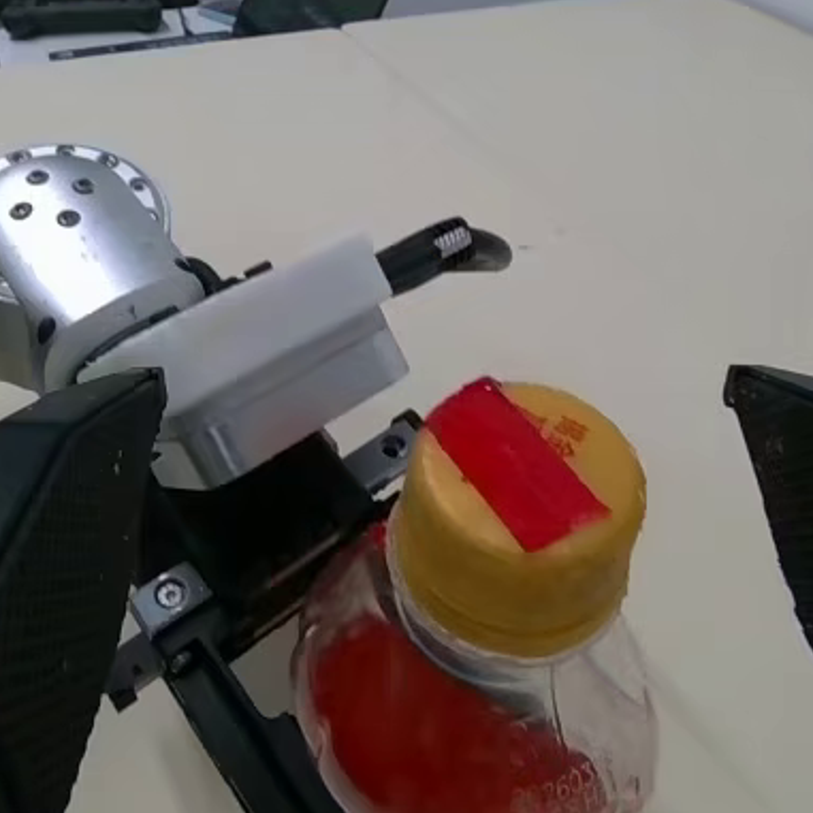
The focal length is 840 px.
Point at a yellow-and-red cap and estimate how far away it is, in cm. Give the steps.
Position in the image: (517, 493)
Edge pixels: (483, 648), (554, 391)
Apparent size = √((554 − 483)² + (648 − 391)²) = 267 px
Actual size ≈ 3.3 cm
Distance = focal length × actual size / apparent size = 840 × 3.3 / 267 = 10.4 cm
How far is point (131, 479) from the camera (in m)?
0.090
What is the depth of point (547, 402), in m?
0.106
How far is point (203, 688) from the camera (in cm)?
16.5
